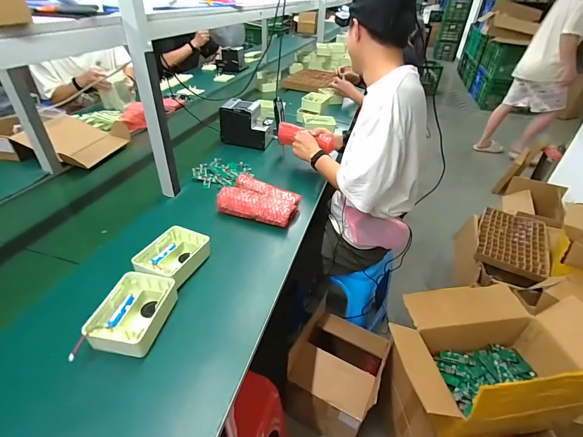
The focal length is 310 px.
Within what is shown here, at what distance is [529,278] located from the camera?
1347mm

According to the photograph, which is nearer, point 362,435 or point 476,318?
point 476,318

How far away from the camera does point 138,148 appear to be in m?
1.241

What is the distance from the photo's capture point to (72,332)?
2.007 ft

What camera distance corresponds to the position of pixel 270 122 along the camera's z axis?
125.9cm

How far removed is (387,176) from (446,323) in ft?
1.451

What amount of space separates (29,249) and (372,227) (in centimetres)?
94.0

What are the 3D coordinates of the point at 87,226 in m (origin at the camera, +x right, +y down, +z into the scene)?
(-0.629, 0.026, 0.964)

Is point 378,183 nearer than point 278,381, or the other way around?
point 378,183

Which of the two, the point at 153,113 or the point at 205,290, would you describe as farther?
the point at 153,113

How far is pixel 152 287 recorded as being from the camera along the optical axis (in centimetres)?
63.9

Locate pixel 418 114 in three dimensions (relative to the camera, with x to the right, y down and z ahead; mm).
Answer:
(335, -273, 823)

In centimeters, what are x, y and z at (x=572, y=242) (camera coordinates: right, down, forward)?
(105.7, 9.2, 117.7)

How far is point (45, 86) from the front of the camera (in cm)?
154.9

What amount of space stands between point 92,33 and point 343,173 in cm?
65.5

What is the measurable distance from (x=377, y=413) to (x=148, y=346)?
3.139 feet

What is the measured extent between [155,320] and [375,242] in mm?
692

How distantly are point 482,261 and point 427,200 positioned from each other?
47.6 cm

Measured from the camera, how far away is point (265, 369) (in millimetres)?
1215

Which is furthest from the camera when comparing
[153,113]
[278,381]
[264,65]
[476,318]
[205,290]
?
[264,65]

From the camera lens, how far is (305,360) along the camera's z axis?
101.4 centimetres

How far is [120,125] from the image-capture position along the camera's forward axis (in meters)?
1.267

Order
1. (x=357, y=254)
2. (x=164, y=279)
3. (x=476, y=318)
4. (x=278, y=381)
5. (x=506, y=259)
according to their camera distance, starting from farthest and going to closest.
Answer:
(x=506, y=259) → (x=278, y=381) → (x=357, y=254) → (x=476, y=318) → (x=164, y=279)
